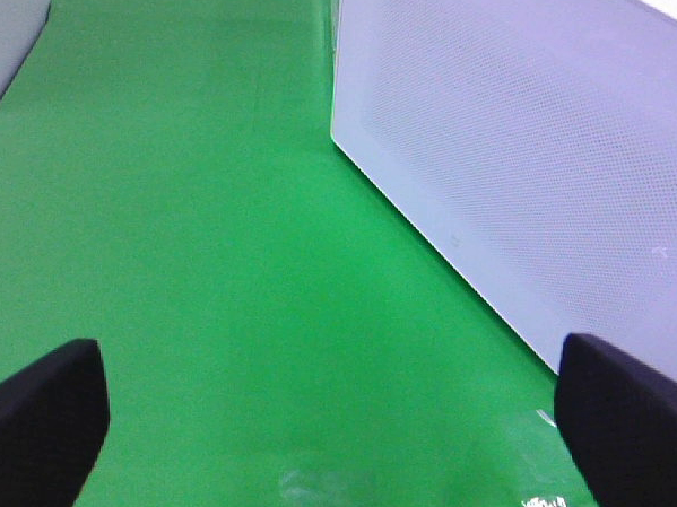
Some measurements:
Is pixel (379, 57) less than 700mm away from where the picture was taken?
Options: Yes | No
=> Yes
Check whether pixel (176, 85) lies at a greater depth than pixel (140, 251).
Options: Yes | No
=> Yes
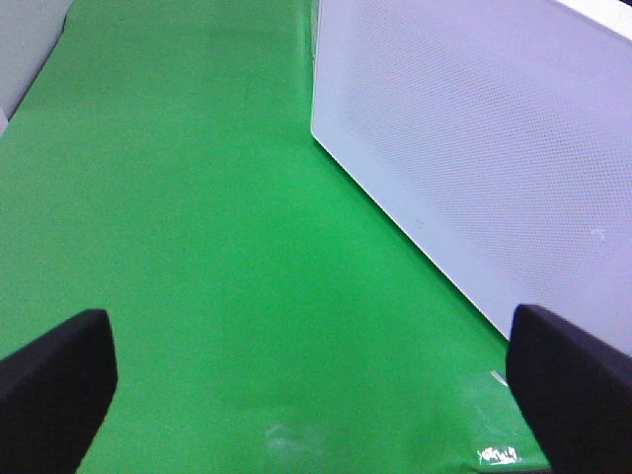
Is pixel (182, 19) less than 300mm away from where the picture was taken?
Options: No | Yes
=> No
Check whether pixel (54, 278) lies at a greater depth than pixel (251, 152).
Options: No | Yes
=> No
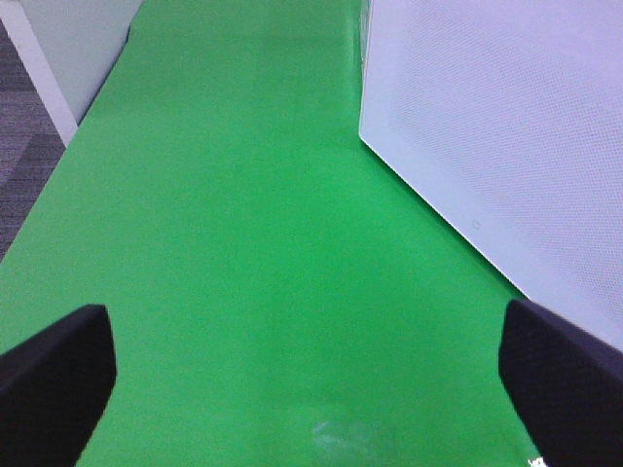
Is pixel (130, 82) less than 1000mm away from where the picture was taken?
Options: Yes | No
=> Yes
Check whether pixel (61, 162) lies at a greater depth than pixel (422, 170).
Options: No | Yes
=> Yes
